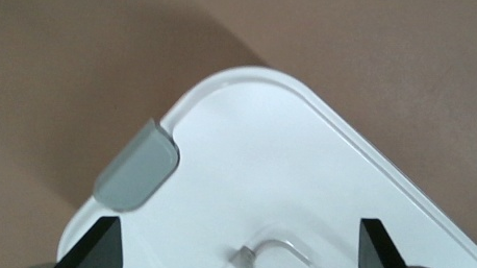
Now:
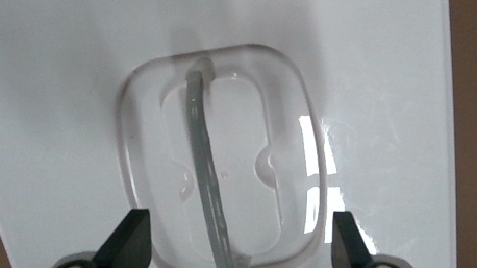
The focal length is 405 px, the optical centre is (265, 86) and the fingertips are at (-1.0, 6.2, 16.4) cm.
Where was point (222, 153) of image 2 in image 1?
out of view
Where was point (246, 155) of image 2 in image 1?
out of view
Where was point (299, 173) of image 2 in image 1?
[340, 265]
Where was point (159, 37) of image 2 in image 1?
[213, 259]
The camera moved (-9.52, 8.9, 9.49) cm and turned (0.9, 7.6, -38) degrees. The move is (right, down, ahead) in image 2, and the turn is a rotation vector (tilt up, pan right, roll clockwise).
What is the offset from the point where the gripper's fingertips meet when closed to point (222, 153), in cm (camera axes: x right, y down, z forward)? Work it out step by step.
Match in image 1: out of view, so can't triangulate
Depth ≈ 19.6 cm
Right of the camera = (x - centre x) × depth / focal length = (222 - 265) × 19.6 / 405 = -2.1 cm
Down from the camera = (y - centre y) × depth / focal length = (153 - 86) × 19.6 / 405 = 3.2 cm
From the fingertips = (right, down, depth) - fingertips = (-2.1, 3.2, 19.6) - (-1.0, 6.2, 16.4) = (-1.1, -3.0, 3.2) cm
Would the fingertips close on that exact spot? no
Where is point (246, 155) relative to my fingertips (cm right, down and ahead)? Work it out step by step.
Match in image 1: out of view, so can't triangulate
Depth ≈ 19.7 cm
Right of the camera = (x - centre x) × depth / focal length = (246 - 265) × 19.7 / 405 = -0.9 cm
Down from the camera = (y - centre y) × depth / focal length = (155 - 86) × 19.7 / 405 = 3.4 cm
From the fingertips = (right, down, depth) - fingertips = (-0.9, 3.4, 19.7) - (-1.0, 6.2, 16.4) = (0.1, -2.8, 3.3) cm
Would the fingertips close on that exact spot? no
